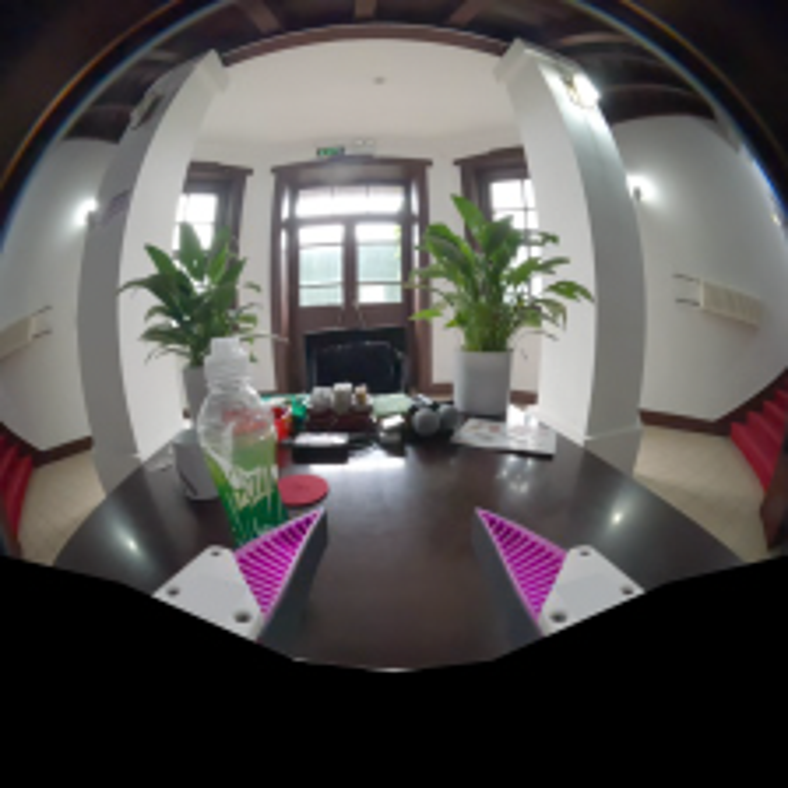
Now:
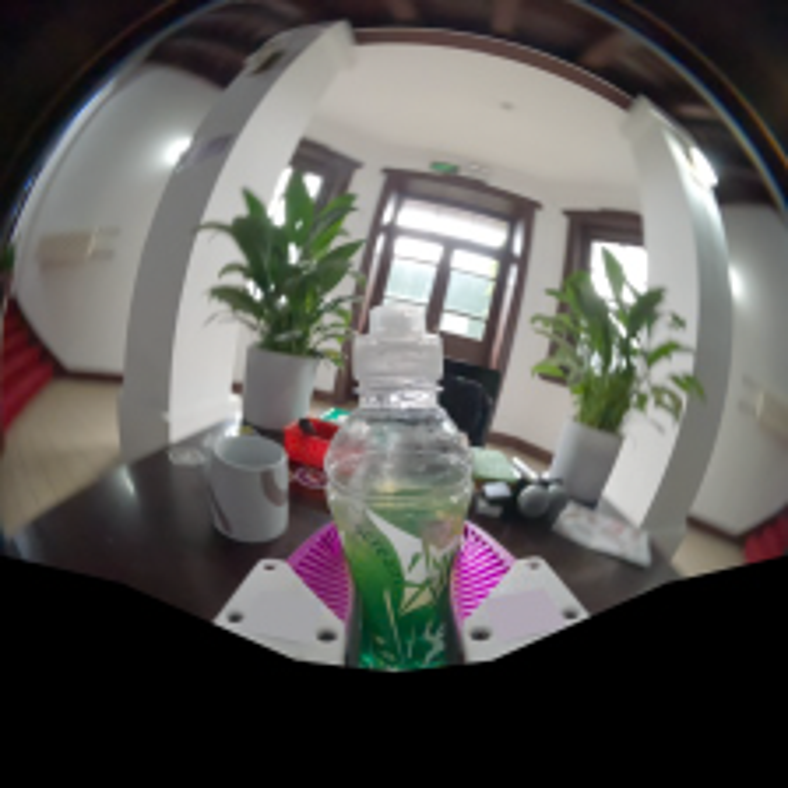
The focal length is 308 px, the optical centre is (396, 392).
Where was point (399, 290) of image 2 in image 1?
[312, 276]
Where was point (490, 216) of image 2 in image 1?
[384, 184]
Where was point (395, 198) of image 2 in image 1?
[289, 193]
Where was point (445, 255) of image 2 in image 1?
[347, 232]
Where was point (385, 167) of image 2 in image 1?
[274, 166]
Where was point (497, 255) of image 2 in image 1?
[398, 219]
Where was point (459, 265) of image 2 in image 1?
[363, 238]
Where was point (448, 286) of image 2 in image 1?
[358, 261]
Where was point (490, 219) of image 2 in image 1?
[384, 187]
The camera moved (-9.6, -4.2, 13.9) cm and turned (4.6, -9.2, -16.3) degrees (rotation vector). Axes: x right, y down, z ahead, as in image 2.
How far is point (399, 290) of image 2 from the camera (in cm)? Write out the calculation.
In image 1: (312, 276)
Lens distortion: too large to triangulate
Estimated depth ~ 361.6 cm
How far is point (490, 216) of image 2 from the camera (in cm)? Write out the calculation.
In image 1: (384, 184)
Lens distortion: too large to triangulate
Estimated depth ~ 329.6 cm
